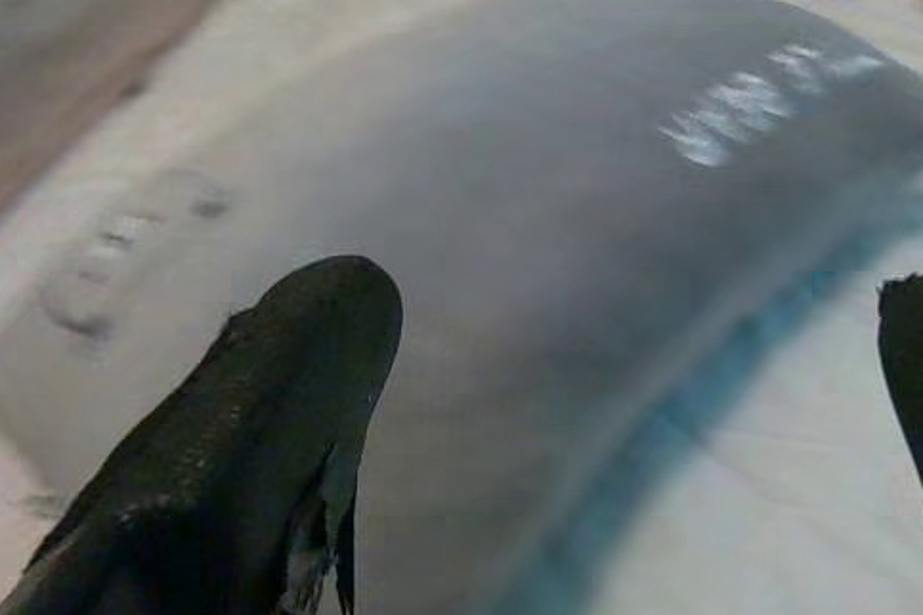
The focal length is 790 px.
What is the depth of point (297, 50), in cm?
72.8
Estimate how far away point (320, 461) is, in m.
0.076
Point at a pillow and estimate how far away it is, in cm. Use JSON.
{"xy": [587, 169], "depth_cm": 26.7}
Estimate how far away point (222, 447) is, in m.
0.062
